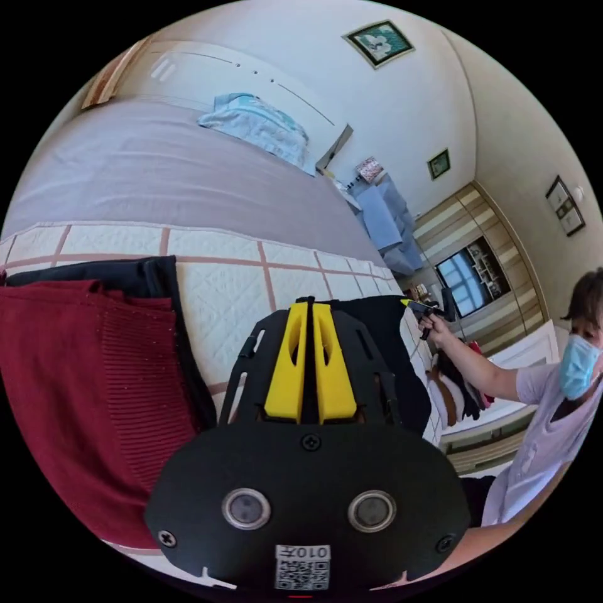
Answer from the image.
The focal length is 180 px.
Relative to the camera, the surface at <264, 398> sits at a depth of seven centimetres.
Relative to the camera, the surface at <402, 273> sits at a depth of two hundred seventy-six centimetres.
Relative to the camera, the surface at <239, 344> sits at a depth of twenty-six centimetres.
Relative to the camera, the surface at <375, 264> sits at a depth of ninety-five centimetres.
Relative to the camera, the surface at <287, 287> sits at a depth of forty centimetres.
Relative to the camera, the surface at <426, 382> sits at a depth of sixty-seven centimetres.
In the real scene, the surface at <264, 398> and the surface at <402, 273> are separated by three hundred twenty-seven centimetres, point to point.
